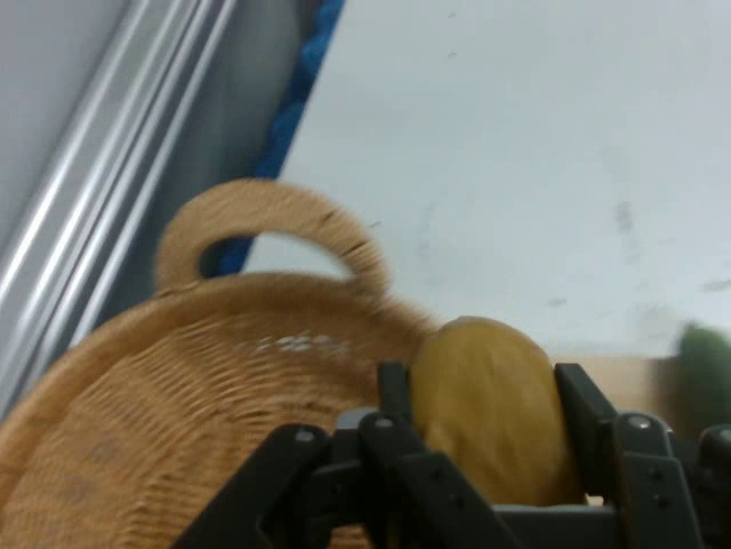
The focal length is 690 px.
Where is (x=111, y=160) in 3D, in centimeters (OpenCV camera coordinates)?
(-19.7, -8.7, 53.8)

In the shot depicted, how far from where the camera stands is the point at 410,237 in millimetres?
419

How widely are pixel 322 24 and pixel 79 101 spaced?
310mm

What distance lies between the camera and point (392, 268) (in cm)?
41.2

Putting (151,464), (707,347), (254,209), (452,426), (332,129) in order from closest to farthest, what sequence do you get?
(452,426), (254,209), (707,347), (151,464), (332,129)

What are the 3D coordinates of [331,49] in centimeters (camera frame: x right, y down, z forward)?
(-2.5, -16.4, 50.8)

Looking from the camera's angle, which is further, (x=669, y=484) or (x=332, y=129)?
(x=332, y=129)

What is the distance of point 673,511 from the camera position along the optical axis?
9.9cm

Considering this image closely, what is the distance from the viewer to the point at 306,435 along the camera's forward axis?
132mm

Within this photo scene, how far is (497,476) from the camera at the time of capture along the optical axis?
0.145m

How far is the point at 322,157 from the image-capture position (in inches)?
18.00

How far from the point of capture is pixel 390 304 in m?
0.319

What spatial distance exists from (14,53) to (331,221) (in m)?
0.350

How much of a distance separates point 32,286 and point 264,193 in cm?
28.6

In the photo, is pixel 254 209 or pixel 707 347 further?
pixel 707 347

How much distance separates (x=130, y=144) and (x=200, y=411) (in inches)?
10.62

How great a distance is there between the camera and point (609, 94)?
0.437m

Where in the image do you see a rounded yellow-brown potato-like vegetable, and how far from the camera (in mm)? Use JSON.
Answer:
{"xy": [493, 411], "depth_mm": 155}
